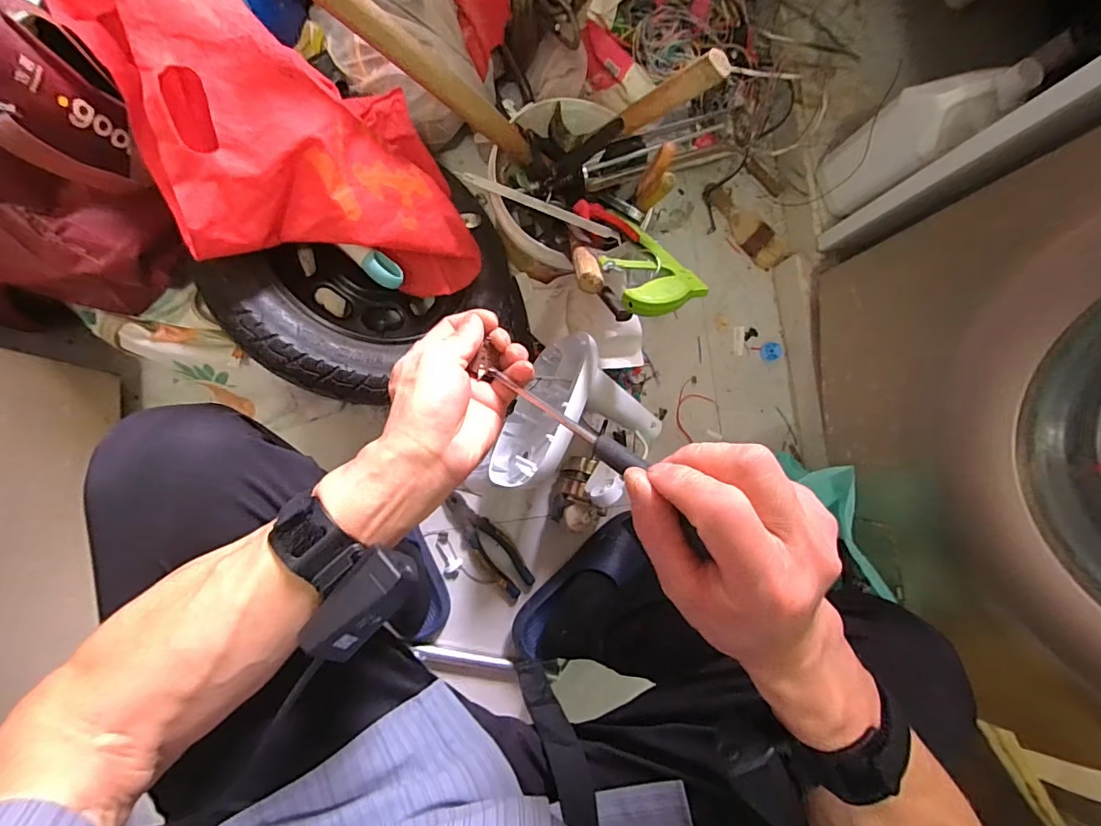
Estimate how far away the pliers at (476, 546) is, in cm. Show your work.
Opposite edges: (448, 497), (530, 590)
Actual size across the view ~ 19.1 cm
Size in pixels = sqrt((530 - 448)**2 + (590 - 497)**2) = 124 px
Focal length ~ 480 px
Distance = focal length * actual size / size in pixels = 480 * 19.1 / 124 = 73.9 cm
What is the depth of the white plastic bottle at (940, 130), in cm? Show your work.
Opposite edges: (821, 194), (1032, 59)
Actual size across the view ~ 36.3 cm
Size in pixels = sqrt((1032 - 821)**2 + (194 - 59)**2) = 250 px
Distance = focal length * actual size / size in pixels = 480 * 36.3 / 250 = 69.7 cm
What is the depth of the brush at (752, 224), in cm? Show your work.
Opposite edges: (709, 192), (781, 262)
Actual size across the view ~ 17.5 cm
Size in pixels = sqrt((781 - 709)**2 + (262 - 192)**2) = 100 px
Distance = focal length * actual size / size in pixels = 480 * 17.5 / 100 = 84.0 cm
